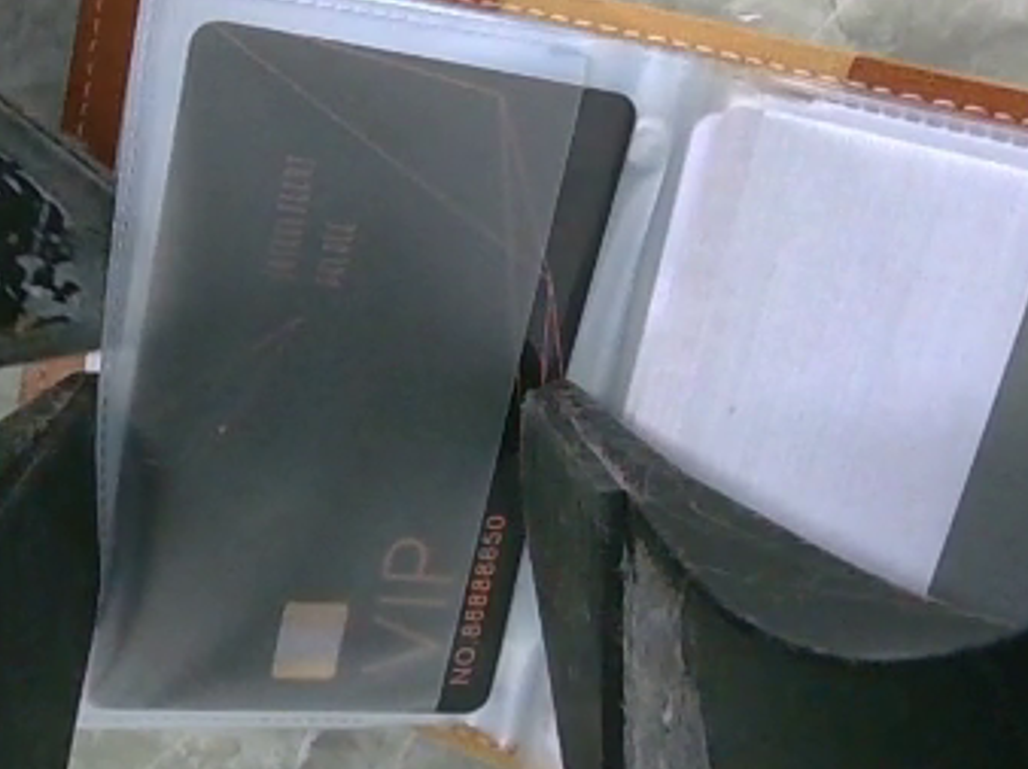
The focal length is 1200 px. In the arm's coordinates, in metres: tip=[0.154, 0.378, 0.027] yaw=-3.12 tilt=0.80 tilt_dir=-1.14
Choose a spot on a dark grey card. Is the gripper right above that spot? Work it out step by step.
Dark grey card: pixel (329, 302)
Going straight down, the gripper lands at: (341, 396)
Offset right in the image ≈ 0.001 m
Offset up in the image ≈ 0.014 m
Image right, in the arm's axes = (cos(yaw), sin(yaw)) = (cos(-3.12), sin(-3.12)) = (-1.000, -0.022)
Image up, in the arm's axes = (-sin(yaw), cos(yaw)) = (0.022, -1.000)
Move = offset right × image right + offset up × image up = 0.001 × (-1.000, -0.022) + 0.014 × (0.022, -1.000) = (-0.001, -0.014) m
Goal = tip + move = (0.154, 0.378) + (-0.001, -0.014) = (0.153, 0.364) m
Length of the move = √((-0.001)² + (-0.014)²) = 0.014 m
Lined up (within 0.02 m)? 0.014 < 0.02, so yes
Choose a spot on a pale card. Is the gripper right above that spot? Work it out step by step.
Pale card: pixel (892, 348)
Going straight down, the gripper lands at: (341, 396)
Offset right in the image ≈ 0.063 m
Offset up in the image ≈ 0.011 m
Image right, in the arm's axes = (cos(yaw), sin(yaw)) = (cos(-3.12), sin(-3.12)) = (-1.000, -0.022)
Image up, in the arm's axes = (-sin(yaw), cos(yaw)) = (0.022, -1.000)
Move = offset right × image right + offset up × image up = 0.063 × (-1.000, -0.022) + 0.011 × (0.022, -1.000) = (-0.063, -0.012) m
Goal = tip + move = (0.154, 0.378) + (-0.063, -0.012) = (0.091, 0.366) m
Length of the move = √((-0.063)² + (-0.012)²) = 0.064 m
Lined up (within 0.02 m)? 0.064 ≥ 0.02, so no
